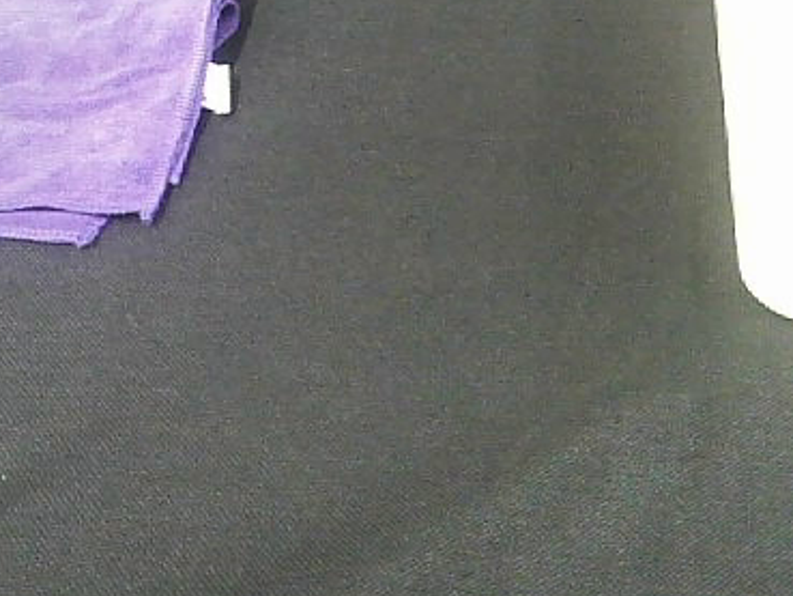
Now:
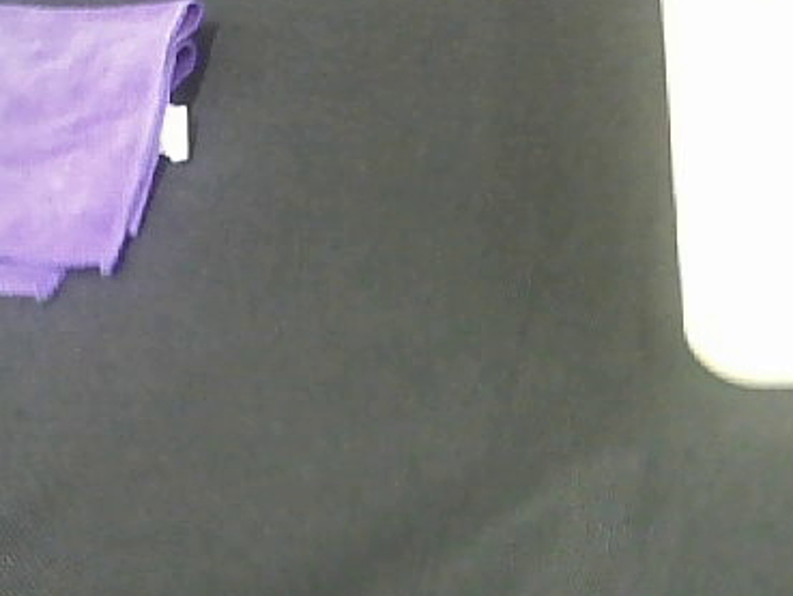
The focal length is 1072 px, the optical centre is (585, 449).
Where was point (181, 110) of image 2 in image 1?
[223, 68]
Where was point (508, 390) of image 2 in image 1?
[556, 331]
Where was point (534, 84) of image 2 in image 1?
[581, 40]
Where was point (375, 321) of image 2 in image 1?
[418, 265]
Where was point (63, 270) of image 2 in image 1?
[104, 217]
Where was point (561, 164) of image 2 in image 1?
[610, 114]
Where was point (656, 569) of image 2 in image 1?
[713, 506]
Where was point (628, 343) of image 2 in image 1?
[681, 284]
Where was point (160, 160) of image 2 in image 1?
[202, 113]
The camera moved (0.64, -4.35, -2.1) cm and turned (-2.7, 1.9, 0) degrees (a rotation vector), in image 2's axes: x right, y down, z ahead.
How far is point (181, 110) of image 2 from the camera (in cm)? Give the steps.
Same point in image 1: (223, 68)
Lens distortion: small
With the camera's turn undone = (223, 68) rotated by (2.7, -1.9, 0) degrees = (176, 5)
Parallax in y = 5 − 110 = -105 px
Pixels from centre = 5 − 449 = -444 px
Depth = (focal length × move down − pixels from centre × move ahead) ÷ parallax = (1072 × (-4.35) − (-444) × (-2.1)) ÷ (-105) = (-4663.2 − 932.4) ÷ (-105) = -5595.6 ÷ (-105) = 53.3 cm
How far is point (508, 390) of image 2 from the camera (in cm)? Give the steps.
Same point in image 1: (556, 331)
Lens distortion: small
With the camera's turn undone = (556, 331) rotated by (2.7, -1.9, 0) degrees = (520, 279)
Parallax in y = 279 − 390 = -111 px
Pixels from centre = 279 − 449 = -170 px
Depth = (focal length × move down − pixels from centre × move ahead) ÷ parallax = (1072 × (-4.35) − (-170) × (-2.1)) ÷ (-111) = (-4663.2 − 357) ÷ (-111) = -5020.2 ÷ (-111) = 45.2 cm
